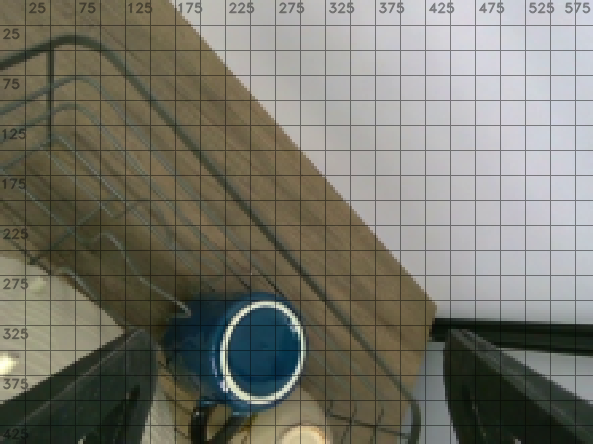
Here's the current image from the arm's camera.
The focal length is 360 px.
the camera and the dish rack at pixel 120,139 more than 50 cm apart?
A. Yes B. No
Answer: B
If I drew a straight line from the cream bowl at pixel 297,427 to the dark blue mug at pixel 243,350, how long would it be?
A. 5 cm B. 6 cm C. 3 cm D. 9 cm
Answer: D
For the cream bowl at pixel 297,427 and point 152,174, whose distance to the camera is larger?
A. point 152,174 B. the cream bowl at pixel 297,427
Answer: A
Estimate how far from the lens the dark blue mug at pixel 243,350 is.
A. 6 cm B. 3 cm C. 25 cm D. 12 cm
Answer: C
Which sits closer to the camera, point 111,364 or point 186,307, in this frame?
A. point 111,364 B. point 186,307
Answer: A
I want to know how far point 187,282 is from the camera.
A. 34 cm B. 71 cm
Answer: A
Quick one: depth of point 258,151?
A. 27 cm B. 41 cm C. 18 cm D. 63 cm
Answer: B
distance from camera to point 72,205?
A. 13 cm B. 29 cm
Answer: B
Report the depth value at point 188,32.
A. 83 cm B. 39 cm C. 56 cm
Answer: B
